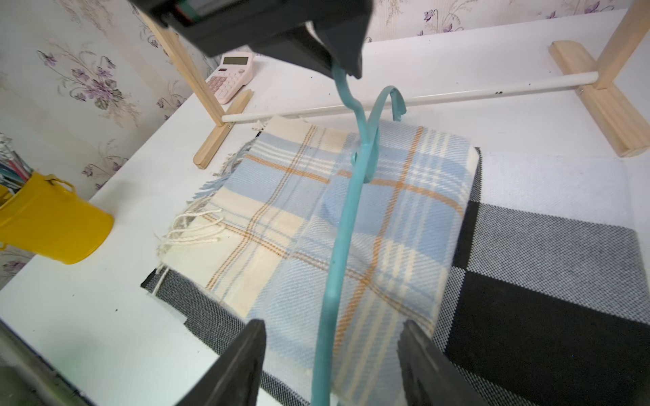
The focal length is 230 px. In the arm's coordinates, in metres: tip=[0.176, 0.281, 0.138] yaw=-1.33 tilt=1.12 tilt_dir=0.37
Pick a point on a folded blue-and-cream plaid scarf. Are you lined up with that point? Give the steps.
Folded blue-and-cream plaid scarf: at (266, 225)
Spot straight below the gripper: (363, 356)
Offset right in the image ≈ -0.103 m
Offset up in the image ≈ 0.122 m
Image right, in the arm's axes = (cos(yaw), sin(yaw)) = (cos(-1.33), sin(-1.33)) = (0.238, -0.971)
Image up, in the arm's axes = (-sin(yaw), cos(yaw)) = (0.971, 0.238)
Move = offset right · image right + offset up · image up = -0.103 · (0.238, -0.971) + 0.122 · (0.971, 0.238) = (0.094, 0.129) m
New position = tip + move = (0.176, 0.281) + (0.094, 0.129) = (0.270, 0.410) m
Length of the move = √(0.094² + 0.129²) = 0.160 m
Lined up (within 0.02 m)? 0.160 ≥ 0.02, so no
